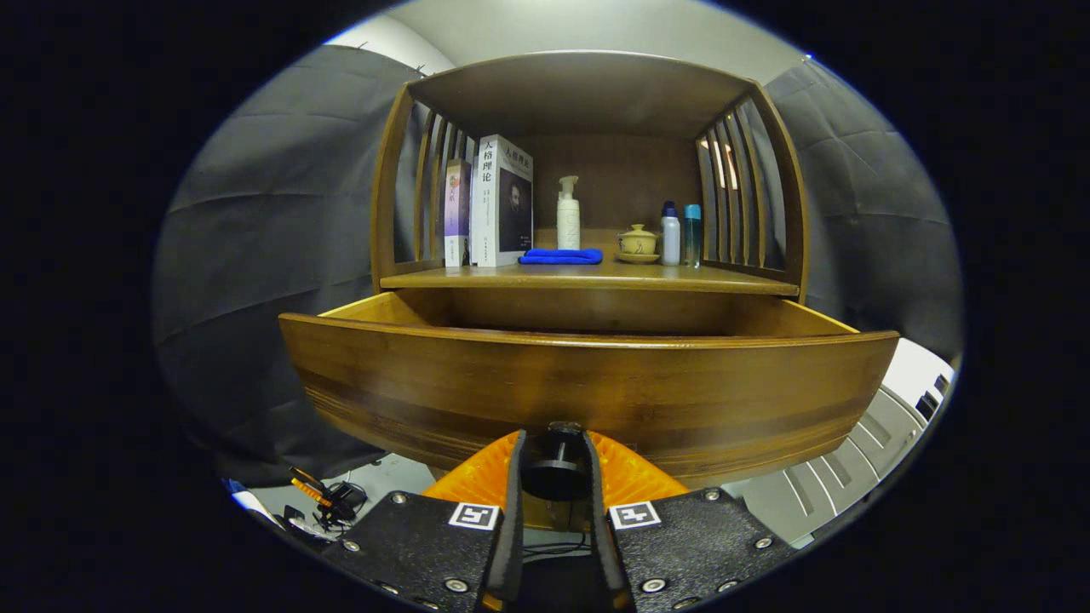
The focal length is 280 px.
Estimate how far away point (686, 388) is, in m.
0.131
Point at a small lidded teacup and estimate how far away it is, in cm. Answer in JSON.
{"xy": [638, 243], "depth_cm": 46.9}
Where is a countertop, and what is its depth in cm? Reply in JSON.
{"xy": [732, 281], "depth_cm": 26.2}
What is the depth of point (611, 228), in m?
0.594
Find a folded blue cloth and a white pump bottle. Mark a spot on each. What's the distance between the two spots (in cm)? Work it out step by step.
Folded blue cloth: at (561, 255), depth ≈ 47.1 cm
White pump bottle: at (569, 214), depth ≈ 49.3 cm
Offset in the image plane ≈ 10.1 cm
Depth offset = 49.3 - 47.1 = 2.2 cm
Straight-line distance = √(offset in the image plane² + depth offset²) = √(10.1² + 2.2²) = 10.3 cm
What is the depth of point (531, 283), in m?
0.287
